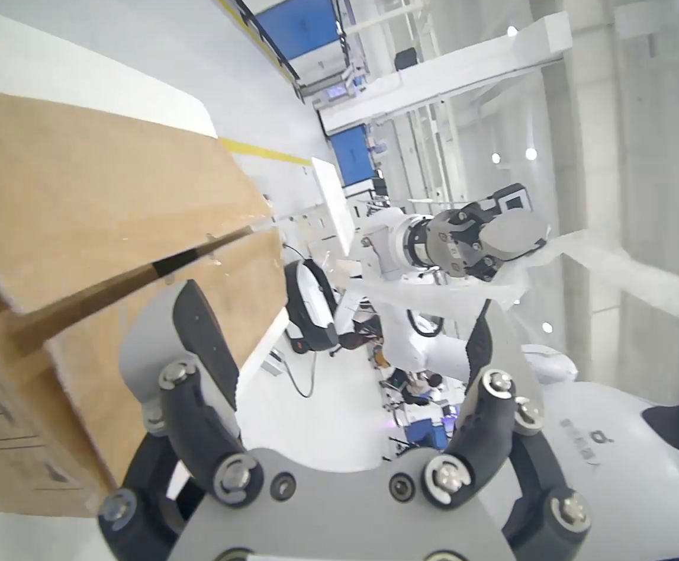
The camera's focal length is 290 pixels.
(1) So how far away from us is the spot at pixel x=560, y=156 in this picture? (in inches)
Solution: 159.7 in
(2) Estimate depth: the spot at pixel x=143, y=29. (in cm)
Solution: 139.8 cm
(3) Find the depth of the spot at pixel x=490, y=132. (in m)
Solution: 5.163 m
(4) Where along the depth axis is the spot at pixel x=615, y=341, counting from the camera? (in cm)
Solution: 449.2 cm
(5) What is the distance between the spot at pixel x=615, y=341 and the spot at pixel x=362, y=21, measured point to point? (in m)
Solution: 6.683 m
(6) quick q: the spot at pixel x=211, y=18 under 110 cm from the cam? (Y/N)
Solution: N
